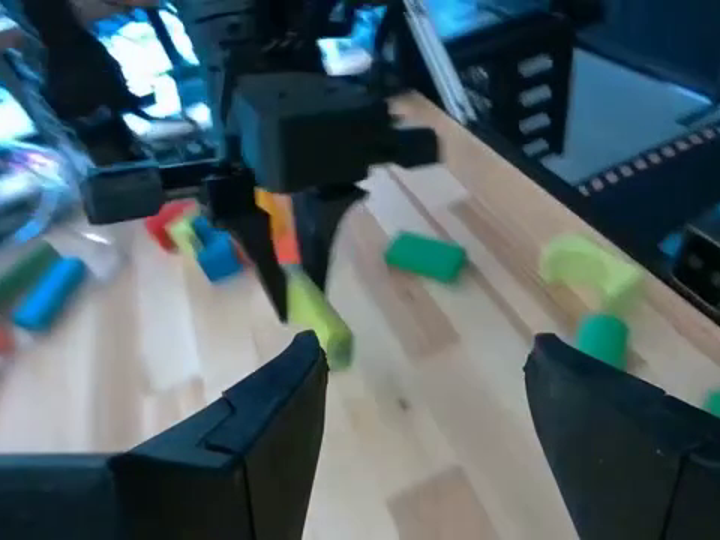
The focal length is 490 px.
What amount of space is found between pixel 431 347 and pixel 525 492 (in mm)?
109

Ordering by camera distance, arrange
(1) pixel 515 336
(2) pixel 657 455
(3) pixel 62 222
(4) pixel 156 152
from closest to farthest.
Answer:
(2) pixel 657 455 < (1) pixel 515 336 < (3) pixel 62 222 < (4) pixel 156 152

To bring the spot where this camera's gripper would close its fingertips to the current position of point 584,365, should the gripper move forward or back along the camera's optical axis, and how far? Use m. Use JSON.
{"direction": "back", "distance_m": 0.024}

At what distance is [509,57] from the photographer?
2.018 ft

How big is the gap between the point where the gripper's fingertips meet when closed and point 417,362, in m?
0.218

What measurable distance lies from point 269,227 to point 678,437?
225 mm

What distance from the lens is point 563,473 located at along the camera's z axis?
0.282 ft

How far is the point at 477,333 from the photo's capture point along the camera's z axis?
328mm

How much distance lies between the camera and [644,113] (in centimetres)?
187.5

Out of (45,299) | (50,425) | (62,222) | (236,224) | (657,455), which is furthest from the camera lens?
(62,222)

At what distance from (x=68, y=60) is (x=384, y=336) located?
39.5 cm

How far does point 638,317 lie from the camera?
308 millimetres

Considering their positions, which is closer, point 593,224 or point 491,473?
point 491,473

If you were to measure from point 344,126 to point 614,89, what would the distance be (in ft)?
7.495

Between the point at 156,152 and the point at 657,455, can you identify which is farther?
the point at 156,152

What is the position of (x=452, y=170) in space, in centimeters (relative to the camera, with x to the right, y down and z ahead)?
(9.0, -9.6, 46.7)

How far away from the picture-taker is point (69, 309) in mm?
443

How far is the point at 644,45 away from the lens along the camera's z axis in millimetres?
2071

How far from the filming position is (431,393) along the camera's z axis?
303 millimetres

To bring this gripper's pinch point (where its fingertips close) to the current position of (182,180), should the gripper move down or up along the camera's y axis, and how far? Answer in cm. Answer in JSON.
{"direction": "up", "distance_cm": 6.4}

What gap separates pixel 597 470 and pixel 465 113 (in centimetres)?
50.6

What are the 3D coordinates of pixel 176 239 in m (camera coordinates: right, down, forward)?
(-0.169, -0.028, 0.454)

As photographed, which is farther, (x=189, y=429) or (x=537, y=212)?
(x=537, y=212)

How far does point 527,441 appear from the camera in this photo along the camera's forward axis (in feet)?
0.878

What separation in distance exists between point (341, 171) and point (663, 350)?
0.229m

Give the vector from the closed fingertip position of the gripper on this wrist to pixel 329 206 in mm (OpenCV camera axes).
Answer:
(-31, -56, 164)

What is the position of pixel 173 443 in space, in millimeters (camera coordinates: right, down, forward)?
(-23, 22, 61)
